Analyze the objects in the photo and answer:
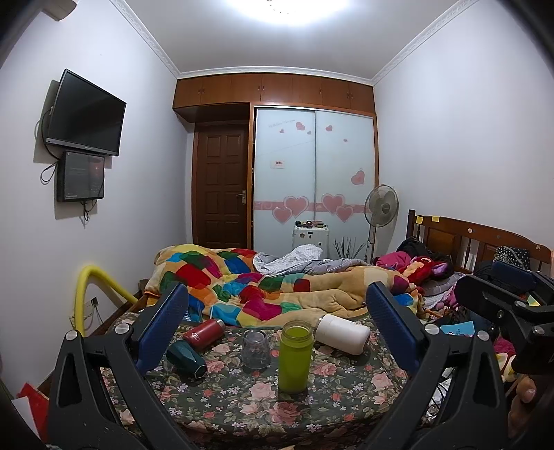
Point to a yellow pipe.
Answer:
[80,294]

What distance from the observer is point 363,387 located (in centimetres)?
34.3

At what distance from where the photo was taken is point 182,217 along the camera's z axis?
9.375ft

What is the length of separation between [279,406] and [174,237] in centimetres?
266.1

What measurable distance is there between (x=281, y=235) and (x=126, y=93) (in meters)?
2.207

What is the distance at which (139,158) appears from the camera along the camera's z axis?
5.380 ft

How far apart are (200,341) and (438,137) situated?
1.932 m

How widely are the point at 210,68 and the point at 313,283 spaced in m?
2.653

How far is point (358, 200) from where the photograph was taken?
242.8cm

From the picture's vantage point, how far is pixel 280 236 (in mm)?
2471

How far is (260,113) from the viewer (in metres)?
2.277

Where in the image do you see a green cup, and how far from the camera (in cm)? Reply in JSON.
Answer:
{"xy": [294, 356], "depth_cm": 32.5}

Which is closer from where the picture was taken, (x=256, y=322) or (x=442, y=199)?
(x=256, y=322)

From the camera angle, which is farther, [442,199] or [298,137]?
[298,137]

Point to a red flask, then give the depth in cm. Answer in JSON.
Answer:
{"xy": [204, 332], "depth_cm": 49.0}

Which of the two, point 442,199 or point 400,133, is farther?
point 400,133

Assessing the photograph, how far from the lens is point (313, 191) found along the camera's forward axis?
2.413 meters

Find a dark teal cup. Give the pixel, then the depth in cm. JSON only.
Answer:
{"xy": [186, 358], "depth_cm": 37.6}

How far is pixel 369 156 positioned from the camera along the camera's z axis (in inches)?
93.04

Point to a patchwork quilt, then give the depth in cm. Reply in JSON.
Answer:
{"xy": [242, 284], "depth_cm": 106.5}

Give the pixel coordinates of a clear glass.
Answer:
[256, 350]

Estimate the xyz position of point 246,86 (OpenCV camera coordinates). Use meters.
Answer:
(-0.374, -1.648, 2.176)

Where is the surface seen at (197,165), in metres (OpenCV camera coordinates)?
(-1.178, -0.855, 2.914)
